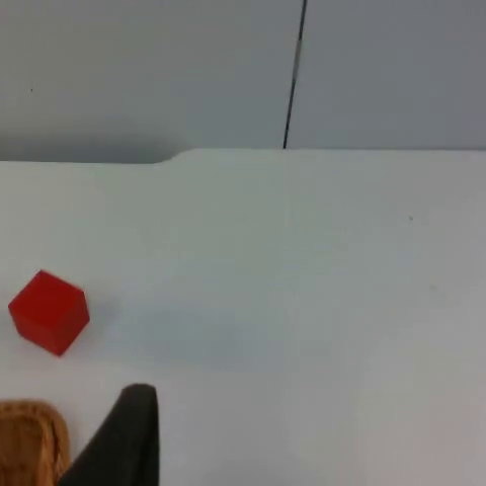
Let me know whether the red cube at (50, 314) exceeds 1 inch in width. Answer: Yes.
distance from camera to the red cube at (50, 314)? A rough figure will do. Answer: 21 inches.
